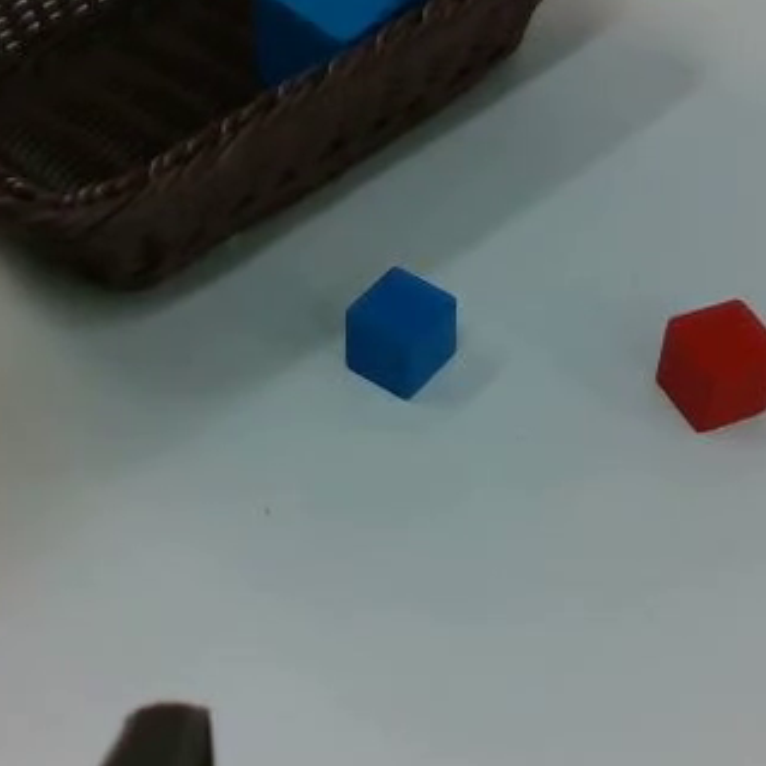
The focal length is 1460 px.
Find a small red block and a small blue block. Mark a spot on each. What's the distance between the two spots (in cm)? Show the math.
Small red block: at (723, 361), depth ≈ 48.3 cm
Small blue block: at (404, 327), depth ≈ 50.1 cm
Gap across the image ≈ 10.4 cm
Depth gap = 50.1 − 48.3 = 1.8 cm
Total distance = √(gap across the image² + depth gap²) = √(10.4² + 1.8²) = 10.6 cm
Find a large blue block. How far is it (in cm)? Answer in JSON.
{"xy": [334, 3], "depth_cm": 56.3}
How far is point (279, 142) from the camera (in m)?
0.530
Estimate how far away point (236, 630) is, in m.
0.456
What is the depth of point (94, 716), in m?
0.438
